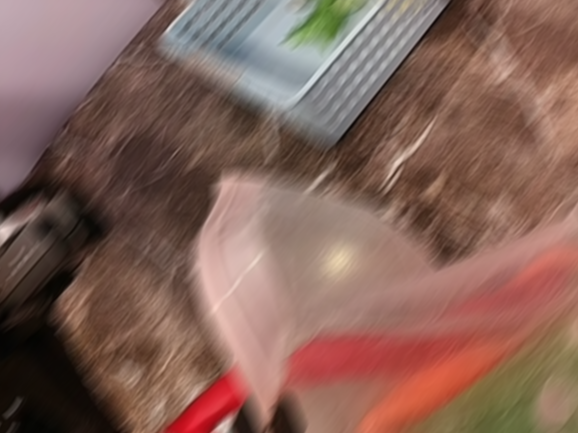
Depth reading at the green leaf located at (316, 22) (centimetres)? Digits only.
41.4
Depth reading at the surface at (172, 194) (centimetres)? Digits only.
43.4
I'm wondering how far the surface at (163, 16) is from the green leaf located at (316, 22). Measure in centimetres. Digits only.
29.9
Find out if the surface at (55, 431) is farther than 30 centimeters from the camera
no
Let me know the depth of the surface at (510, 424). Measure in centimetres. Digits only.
21.0
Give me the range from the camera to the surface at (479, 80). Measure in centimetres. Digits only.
34.2
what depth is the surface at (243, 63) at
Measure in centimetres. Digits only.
46.6
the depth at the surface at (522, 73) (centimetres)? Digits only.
32.7
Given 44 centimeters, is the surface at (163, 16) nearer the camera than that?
no
